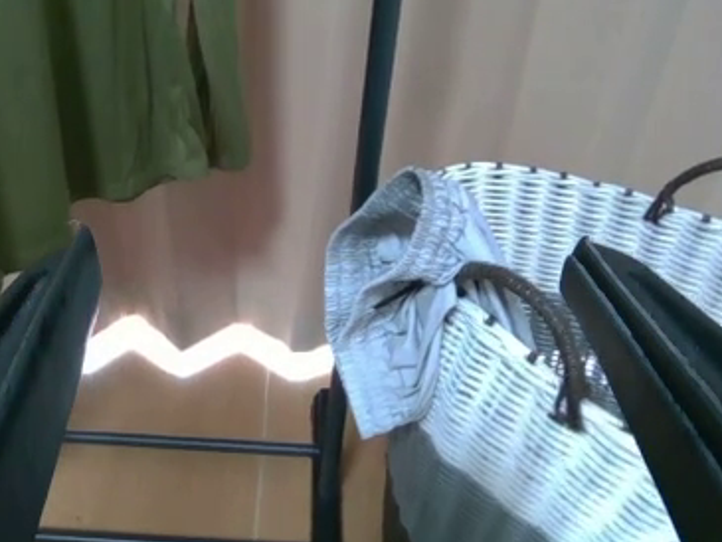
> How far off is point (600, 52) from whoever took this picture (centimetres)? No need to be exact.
Around 82 cm.
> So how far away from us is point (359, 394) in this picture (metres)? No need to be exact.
Around 0.53 m.
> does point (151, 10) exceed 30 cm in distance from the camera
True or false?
True.
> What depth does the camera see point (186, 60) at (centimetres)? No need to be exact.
Around 62 cm.
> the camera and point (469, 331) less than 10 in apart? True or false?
False.
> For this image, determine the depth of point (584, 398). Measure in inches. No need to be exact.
Around 17 in.
